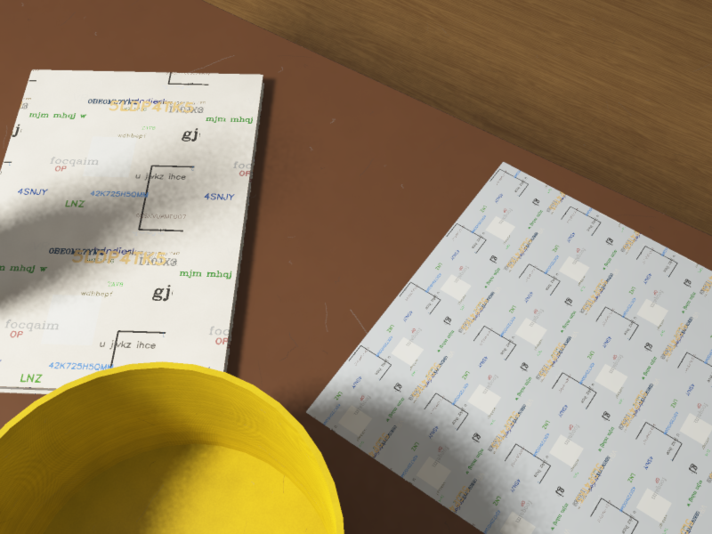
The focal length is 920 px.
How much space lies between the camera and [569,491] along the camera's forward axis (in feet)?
1.566

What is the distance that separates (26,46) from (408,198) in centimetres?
30.0

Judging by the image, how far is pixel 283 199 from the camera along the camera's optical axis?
0.578 metres

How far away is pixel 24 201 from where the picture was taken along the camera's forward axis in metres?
0.570

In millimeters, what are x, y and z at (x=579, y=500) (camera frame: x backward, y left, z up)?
(-475, -116, -121)

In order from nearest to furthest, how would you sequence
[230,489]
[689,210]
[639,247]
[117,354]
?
[230,489], [117,354], [639,247], [689,210]

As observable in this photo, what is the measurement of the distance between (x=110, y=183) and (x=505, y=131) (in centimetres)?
90.3

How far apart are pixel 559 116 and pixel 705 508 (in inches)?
39.23

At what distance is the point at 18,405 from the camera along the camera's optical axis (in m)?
0.509

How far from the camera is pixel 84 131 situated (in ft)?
1.961

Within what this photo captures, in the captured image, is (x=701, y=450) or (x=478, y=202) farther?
(x=478, y=202)

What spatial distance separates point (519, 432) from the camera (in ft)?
1.622

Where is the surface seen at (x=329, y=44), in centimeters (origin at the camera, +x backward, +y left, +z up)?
(-148.1, 4.2, 36.0)

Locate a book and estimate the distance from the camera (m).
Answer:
(123, 222), 0.560 m

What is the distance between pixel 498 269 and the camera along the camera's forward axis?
548 mm

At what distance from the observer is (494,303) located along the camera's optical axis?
53.6 centimetres

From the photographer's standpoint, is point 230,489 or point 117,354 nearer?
point 230,489

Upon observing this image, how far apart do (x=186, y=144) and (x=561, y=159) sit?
86.8 cm
